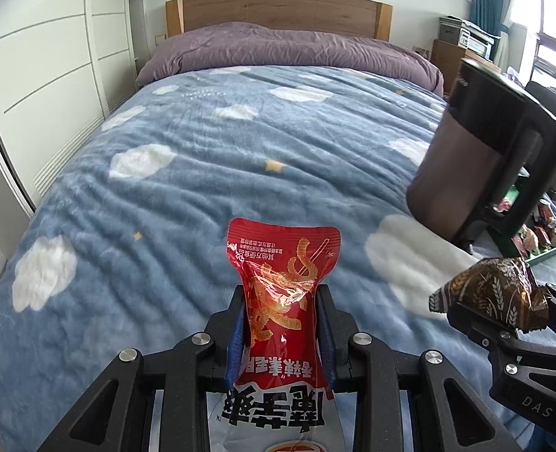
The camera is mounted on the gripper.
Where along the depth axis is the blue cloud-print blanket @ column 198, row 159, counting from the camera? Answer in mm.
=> 383
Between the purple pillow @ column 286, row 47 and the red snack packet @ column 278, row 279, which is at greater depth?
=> purple pillow
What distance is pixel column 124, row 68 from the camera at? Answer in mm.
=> 1122
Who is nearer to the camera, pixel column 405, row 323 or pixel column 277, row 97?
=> pixel column 405, row 323
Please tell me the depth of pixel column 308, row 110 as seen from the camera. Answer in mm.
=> 539
